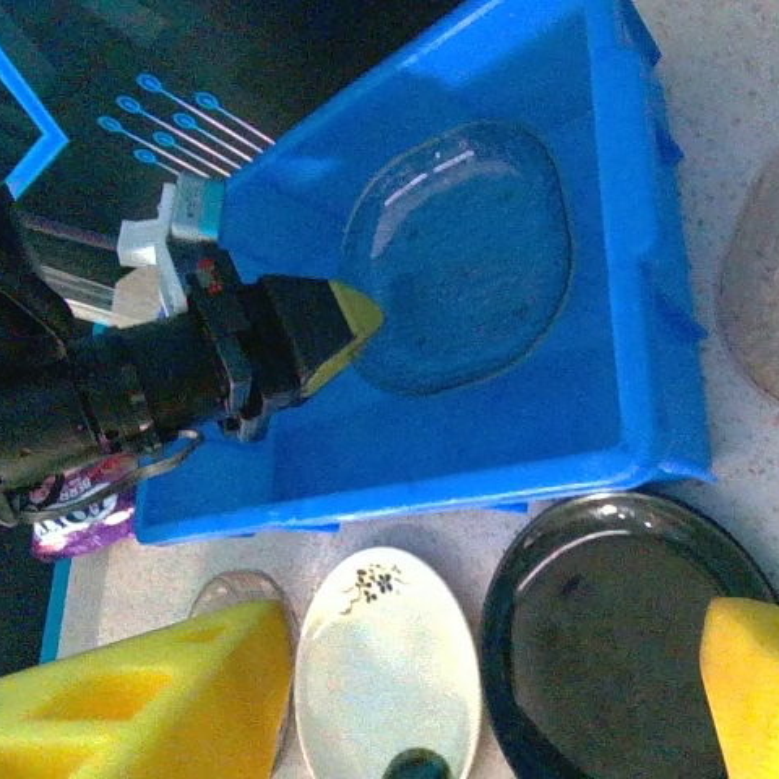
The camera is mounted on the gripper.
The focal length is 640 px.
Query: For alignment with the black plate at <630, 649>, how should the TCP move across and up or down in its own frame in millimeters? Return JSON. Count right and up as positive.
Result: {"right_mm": 63, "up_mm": -156}
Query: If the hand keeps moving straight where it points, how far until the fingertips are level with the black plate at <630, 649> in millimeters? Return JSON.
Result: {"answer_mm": 137}
